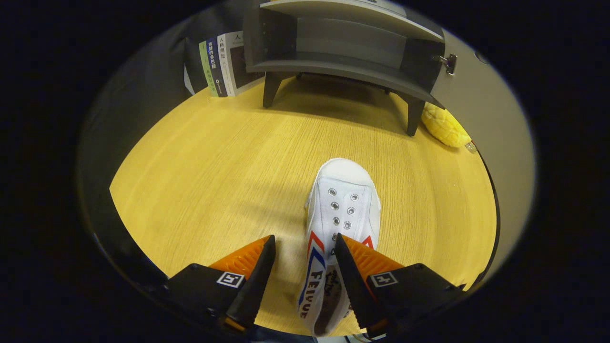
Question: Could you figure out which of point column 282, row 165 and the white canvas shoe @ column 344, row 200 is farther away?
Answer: point column 282, row 165

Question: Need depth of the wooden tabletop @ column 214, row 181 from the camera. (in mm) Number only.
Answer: 195

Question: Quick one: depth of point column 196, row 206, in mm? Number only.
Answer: 173

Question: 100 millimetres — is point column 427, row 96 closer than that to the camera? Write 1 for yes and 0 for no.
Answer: 0

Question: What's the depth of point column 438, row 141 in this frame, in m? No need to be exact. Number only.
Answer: 0.28

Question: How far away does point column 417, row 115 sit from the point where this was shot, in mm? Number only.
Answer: 233

